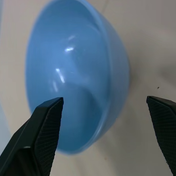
[request] If I'm looking through this camera, how far away is the blue bowl at column 75, row 73? In cm, please. Answer in a sentence.
[reply] Measured from the camera, the blue bowl at column 75, row 73 is 19.8 cm away.
[request] camera to the spot at column 55, row 147 distance pls
In cm, please. Answer in a sentence.
[reply] Along the camera's viewing axis, the spot at column 55, row 147 is 8.3 cm out.
[request] Depth estimate for the spot at column 72, row 62, please. In cm, please. Answer in a sentence.
[reply] From where the picture was taken, the spot at column 72, row 62 is about 19.9 cm away.
[request] Say the depth of the spot at column 161, row 110. In cm, please. Answer in a sentence.
[reply] The camera is separated from the spot at column 161, row 110 by 8.3 cm.
[request] The spot at column 54, row 44 to the blue bowl at column 75, row 73, how far? In cm, please. Answer in a sentence.
[reply] The actual distance between the spot at column 54, row 44 and the blue bowl at column 75, row 73 is close to 4.6 cm.
